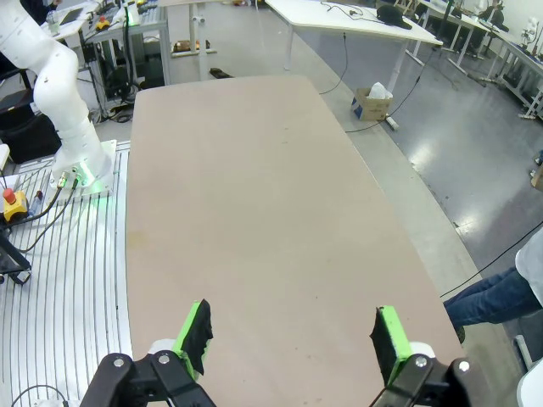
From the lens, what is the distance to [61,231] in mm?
733

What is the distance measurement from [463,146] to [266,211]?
262.0 centimetres

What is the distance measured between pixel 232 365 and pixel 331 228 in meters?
0.34

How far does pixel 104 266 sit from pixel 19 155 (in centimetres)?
176.8

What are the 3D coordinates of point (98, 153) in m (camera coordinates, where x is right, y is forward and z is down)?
(-0.526, 0.816, -0.183)

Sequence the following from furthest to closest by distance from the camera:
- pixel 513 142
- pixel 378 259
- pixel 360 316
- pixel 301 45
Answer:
pixel 301 45
pixel 513 142
pixel 378 259
pixel 360 316

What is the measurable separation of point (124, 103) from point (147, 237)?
214.9 centimetres

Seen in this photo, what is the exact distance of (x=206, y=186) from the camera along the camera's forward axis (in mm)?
687

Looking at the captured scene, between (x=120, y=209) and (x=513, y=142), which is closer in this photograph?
(x=120, y=209)

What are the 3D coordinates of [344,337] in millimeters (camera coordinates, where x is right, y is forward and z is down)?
(131, 501, 221)

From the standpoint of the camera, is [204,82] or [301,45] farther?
[301,45]

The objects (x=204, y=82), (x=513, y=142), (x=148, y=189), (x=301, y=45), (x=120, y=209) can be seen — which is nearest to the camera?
(x=148, y=189)

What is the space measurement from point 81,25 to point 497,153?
154.90 inches

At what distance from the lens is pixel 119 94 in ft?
7.25

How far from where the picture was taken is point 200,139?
2.572 feet

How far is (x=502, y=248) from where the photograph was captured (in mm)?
1752

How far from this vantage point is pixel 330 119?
2.902 feet

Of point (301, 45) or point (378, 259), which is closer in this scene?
point (378, 259)

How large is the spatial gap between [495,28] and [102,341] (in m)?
5.91

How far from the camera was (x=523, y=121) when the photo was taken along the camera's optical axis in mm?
3088

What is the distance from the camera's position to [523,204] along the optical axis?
2.06 meters

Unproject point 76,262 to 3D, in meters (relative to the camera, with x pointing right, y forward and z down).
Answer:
(-0.515, 0.686, 0.131)

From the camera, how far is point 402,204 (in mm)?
1903
